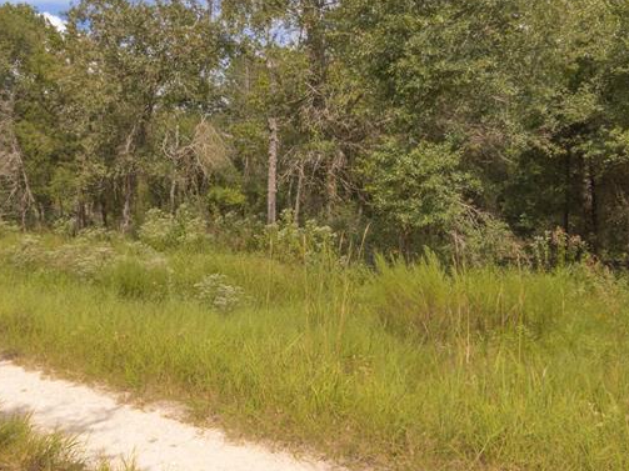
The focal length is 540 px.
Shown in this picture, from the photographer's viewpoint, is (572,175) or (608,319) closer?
(608,319)

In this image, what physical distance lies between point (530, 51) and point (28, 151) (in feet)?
60.5

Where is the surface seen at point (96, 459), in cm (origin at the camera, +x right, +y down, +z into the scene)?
(-142, 145, 338)

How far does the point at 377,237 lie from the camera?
12.6m

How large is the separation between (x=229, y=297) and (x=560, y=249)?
161 inches

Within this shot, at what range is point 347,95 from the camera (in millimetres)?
13211

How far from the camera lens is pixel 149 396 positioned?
4450mm

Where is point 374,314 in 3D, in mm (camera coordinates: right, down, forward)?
(634, 870, 6066)

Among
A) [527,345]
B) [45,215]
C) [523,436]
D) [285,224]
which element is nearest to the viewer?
[523,436]

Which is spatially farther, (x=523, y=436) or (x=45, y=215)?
(x=45, y=215)

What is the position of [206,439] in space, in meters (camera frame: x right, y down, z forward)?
(-0.77, 1.44, 3.75)

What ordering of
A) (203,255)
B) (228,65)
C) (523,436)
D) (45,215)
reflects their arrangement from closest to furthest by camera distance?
(523,436)
(203,255)
(228,65)
(45,215)

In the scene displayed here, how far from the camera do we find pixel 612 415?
3460mm

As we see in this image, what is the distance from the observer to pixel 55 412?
417cm

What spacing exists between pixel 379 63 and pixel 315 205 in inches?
288

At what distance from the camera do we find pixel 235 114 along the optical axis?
20385 millimetres

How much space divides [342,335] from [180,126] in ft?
51.5

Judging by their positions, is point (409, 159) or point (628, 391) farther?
point (409, 159)

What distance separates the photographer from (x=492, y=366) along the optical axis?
172 inches

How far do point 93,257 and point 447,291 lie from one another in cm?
606

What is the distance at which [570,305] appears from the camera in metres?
5.90

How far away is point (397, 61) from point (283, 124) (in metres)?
5.52

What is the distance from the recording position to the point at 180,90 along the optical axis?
17.7 metres
